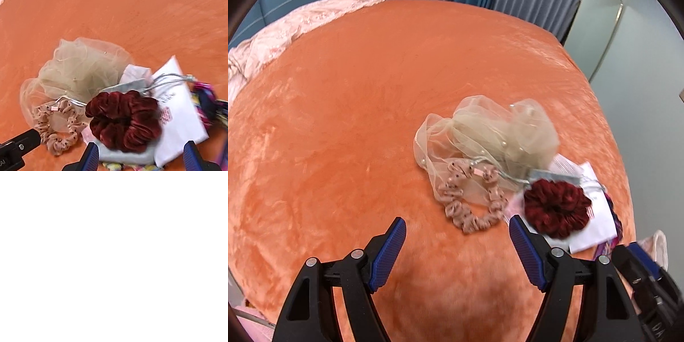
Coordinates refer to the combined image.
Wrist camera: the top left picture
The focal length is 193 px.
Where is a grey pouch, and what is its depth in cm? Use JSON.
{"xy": [124, 154], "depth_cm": 20.1}
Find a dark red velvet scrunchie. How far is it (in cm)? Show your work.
Pixel: (124, 123)
Endpoints: (122, 92), (125, 152)
Span in pixels = √((125 - 122)² + (152 - 92)²) = 60 px
Actual span ≈ 6.4 cm
Distance = focal length × actual span / span in pixels = 193 × 6.4 / 60 = 20.6 cm
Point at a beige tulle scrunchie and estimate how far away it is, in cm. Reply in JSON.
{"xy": [84, 68], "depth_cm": 22.6}
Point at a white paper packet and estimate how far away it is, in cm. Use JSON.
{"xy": [177, 126], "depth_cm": 17.6}
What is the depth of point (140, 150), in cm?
19.8
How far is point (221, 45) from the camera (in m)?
0.267
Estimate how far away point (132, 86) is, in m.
0.213
